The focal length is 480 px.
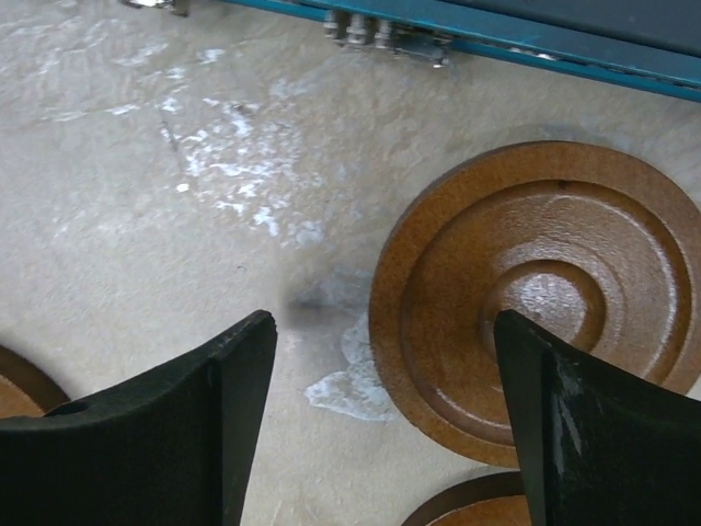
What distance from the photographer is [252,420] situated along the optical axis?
12.6cm

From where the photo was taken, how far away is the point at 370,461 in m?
0.178

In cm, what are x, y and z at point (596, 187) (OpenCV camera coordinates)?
(7.2, -2.2, 13.3)

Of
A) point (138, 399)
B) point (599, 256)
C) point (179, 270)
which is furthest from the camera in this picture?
point (179, 270)

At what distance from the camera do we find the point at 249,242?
0.515 ft

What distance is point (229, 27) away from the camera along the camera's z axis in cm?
13.9

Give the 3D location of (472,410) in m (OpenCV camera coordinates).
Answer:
(0.042, 0.051, 0.160)

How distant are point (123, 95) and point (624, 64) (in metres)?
0.135

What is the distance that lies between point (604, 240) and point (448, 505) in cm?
11.0

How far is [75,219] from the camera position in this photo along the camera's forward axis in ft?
0.528

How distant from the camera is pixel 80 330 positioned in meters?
0.173

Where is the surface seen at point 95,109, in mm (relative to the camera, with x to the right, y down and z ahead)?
(-76, -46, 150)

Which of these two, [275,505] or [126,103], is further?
[275,505]

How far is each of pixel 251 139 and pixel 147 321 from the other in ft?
0.241

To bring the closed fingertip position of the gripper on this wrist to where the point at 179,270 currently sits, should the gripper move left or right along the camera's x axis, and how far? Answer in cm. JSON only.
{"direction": "left", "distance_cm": 6.7}

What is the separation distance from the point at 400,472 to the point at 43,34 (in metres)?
0.184

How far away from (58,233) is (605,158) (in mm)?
172

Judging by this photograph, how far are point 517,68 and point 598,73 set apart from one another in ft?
0.072

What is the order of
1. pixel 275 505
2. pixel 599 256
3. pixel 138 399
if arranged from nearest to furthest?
pixel 138 399
pixel 599 256
pixel 275 505

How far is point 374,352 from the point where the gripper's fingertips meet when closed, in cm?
1.4

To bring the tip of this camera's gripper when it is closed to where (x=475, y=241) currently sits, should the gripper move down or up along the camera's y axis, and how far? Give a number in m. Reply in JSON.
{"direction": "up", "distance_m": 0.024}

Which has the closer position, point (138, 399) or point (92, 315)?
point (138, 399)

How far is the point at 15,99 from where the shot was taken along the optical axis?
0.497ft

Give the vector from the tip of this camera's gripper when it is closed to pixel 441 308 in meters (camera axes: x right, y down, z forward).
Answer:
(0.018, -0.003, 0.001)

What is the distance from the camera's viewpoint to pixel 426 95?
0.453 ft

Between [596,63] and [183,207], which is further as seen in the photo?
[183,207]

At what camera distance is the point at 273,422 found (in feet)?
0.580
